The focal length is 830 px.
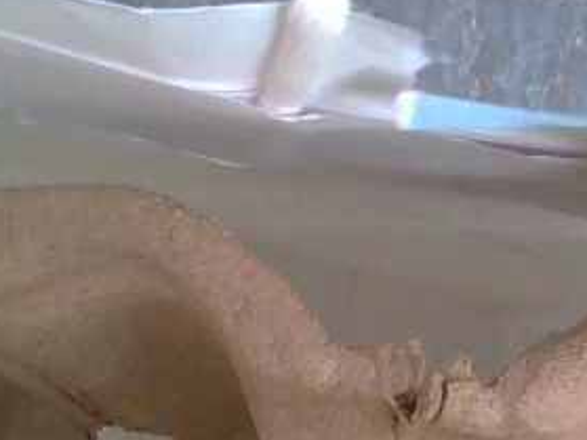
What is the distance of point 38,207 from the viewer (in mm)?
94

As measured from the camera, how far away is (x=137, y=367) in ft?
0.361

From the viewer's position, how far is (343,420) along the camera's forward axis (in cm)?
8.2

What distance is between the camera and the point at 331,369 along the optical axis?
0.081 meters

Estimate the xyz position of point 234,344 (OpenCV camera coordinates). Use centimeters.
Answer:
(-0.6, 1.3, 8.4)

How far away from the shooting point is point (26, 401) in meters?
0.126

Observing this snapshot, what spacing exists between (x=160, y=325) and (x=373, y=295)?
0.601 ft

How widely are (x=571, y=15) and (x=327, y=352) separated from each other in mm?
373

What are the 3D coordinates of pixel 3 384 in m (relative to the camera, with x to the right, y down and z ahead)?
(-0.042, 0.024, 0.123)

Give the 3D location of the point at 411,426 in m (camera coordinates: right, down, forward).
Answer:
(0.012, 0.021, 0.081)

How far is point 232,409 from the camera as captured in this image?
0.111m

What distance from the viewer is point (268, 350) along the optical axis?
3.26 inches

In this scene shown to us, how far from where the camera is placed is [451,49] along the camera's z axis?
1.303ft

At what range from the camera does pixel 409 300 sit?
0.279 metres
